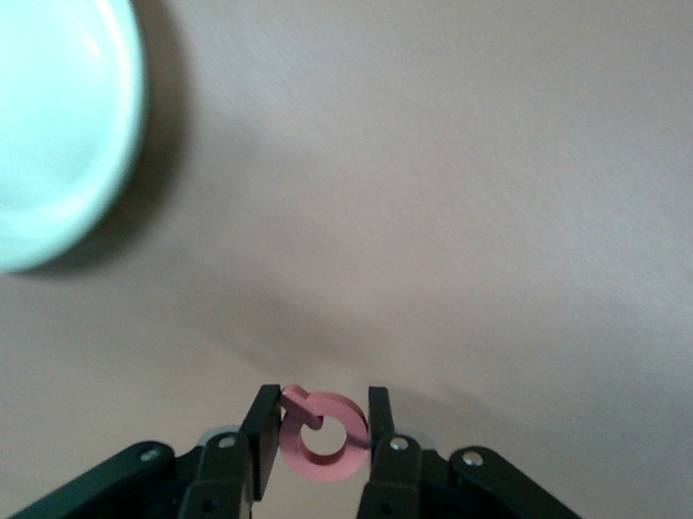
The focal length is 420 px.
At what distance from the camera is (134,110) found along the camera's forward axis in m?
0.20

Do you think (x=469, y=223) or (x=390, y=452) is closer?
(x=390, y=452)

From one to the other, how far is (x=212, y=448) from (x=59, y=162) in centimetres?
19.7

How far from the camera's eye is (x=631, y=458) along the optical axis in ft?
0.68

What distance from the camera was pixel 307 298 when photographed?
223 mm

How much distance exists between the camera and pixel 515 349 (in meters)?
0.21

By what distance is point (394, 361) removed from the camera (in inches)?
8.66

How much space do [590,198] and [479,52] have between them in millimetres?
85

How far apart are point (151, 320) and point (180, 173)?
8.6 centimetres

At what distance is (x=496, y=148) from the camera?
19.8cm

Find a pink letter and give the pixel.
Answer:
[322,433]

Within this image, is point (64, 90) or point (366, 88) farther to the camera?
point (64, 90)

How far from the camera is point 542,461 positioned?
8.47 inches

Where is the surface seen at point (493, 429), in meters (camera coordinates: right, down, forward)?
(0.077, 0.089, 0.217)

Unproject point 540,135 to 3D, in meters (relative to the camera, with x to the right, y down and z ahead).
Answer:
(0.090, -0.058, 0.194)

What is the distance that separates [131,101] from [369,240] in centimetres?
12.9

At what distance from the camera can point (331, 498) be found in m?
0.24

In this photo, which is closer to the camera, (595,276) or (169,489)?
(169,489)
